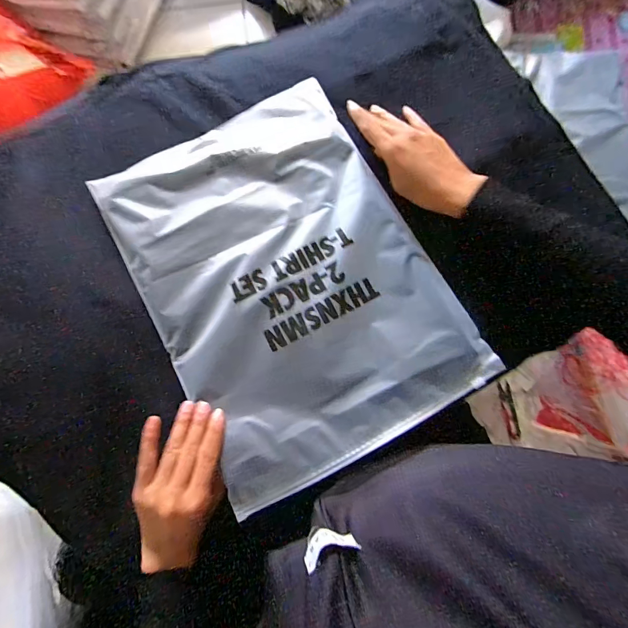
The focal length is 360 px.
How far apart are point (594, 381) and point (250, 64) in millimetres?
712

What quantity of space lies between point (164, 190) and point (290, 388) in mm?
253

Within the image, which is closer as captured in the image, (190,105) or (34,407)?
(34,407)

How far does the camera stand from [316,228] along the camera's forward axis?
0.40 metres

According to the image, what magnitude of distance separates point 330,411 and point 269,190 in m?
0.25

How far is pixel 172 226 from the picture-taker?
1.299 ft

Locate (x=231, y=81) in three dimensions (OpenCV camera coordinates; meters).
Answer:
(-0.104, -0.295, 0.459)

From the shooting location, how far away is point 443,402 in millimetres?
356

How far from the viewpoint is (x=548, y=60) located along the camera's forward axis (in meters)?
0.77

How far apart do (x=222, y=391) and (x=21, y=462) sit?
20.3cm

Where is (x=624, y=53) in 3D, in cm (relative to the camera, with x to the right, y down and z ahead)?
(69.5, -58.2, 81.1)

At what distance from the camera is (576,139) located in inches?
29.09

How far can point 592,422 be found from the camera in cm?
61.6

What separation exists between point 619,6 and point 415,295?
3.269ft

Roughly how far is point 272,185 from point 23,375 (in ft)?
1.07

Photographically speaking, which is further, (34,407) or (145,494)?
(34,407)

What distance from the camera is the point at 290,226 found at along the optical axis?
401 mm

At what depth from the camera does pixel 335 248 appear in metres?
0.39

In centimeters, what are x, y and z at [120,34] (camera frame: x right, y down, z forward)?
(-40.8, -58.8, 76.3)

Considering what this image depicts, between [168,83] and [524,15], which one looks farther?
[524,15]

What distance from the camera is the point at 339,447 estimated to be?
347mm

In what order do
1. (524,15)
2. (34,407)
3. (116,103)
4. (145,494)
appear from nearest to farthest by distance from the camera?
(145,494)
(34,407)
(116,103)
(524,15)

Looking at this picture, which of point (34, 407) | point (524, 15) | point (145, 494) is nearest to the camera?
point (145, 494)
